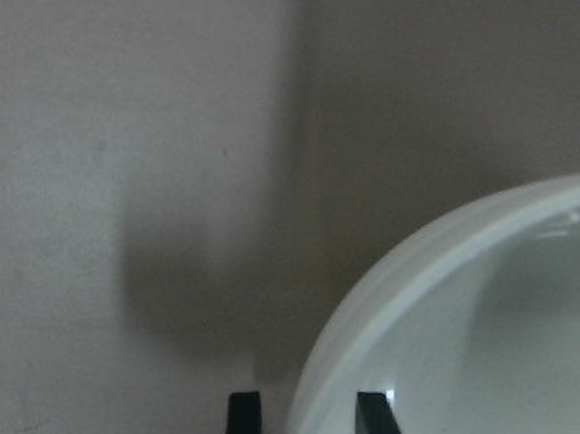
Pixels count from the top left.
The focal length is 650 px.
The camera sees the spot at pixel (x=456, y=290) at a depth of 18.3 centimetres.
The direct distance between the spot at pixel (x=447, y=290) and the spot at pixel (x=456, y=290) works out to 0.2 centimetres.
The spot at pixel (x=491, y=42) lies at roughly 17.4 centimetres from the camera.
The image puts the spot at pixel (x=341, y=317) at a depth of 17.2 centimetres.
